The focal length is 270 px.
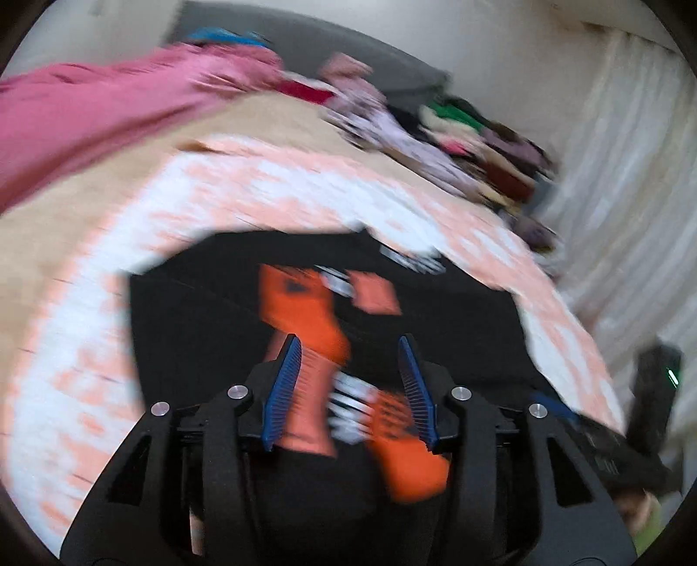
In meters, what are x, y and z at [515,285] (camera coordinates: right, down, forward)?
(0.342, 0.017, 0.475)

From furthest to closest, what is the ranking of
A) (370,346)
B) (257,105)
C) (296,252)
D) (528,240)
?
(528,240), (257,105), (296,252), (370,346)

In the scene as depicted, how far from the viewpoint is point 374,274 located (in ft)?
0.931

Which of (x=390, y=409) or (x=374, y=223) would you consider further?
(x=374, y=223)

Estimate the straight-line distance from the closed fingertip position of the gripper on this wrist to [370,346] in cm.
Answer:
8.6

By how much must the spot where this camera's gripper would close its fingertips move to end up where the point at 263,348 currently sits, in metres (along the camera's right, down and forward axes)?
(-0.056, 0.012, 0.036)

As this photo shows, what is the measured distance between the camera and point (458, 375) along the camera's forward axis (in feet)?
0.763

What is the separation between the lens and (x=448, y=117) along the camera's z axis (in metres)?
1.489

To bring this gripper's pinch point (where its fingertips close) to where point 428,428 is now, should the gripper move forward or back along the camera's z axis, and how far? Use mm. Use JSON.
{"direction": "back", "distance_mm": 64}

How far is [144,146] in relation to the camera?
0.352 metres

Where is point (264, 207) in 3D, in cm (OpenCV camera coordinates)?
(-10.8, -9.1, 32.6)

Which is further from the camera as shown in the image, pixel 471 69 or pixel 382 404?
pixel 471 69

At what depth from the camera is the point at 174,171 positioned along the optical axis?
0.309 metres

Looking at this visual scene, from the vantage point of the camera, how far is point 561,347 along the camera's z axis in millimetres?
376

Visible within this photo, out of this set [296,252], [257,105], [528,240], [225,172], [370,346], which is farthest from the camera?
[528,240]

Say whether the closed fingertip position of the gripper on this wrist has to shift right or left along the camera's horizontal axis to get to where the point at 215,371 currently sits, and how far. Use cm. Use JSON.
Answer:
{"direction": "left", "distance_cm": 8.0}

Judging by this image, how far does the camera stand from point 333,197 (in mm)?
419

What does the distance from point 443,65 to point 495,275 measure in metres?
2.087

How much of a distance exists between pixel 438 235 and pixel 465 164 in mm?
1292

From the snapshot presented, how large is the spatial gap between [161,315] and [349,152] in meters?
0.663

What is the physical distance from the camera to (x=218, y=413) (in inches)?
2.47

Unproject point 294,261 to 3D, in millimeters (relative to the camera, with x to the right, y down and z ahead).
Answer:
(-49, -15, 240)

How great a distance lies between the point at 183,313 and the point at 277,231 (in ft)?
0.427

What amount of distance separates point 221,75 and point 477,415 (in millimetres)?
1043

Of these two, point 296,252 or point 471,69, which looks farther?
point 471,69

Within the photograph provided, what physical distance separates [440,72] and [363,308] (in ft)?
7.167

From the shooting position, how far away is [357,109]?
3.015 ft
